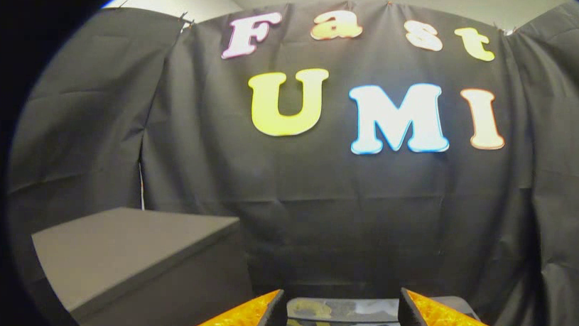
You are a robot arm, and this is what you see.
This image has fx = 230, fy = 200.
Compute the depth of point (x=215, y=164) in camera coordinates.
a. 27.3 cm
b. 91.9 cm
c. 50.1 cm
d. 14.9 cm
b
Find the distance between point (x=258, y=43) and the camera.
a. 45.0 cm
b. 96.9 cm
b
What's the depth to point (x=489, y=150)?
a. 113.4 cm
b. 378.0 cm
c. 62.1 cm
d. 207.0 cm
c
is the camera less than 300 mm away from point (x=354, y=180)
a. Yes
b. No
b
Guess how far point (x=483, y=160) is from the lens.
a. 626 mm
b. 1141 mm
a
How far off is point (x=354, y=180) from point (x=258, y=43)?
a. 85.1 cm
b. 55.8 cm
a
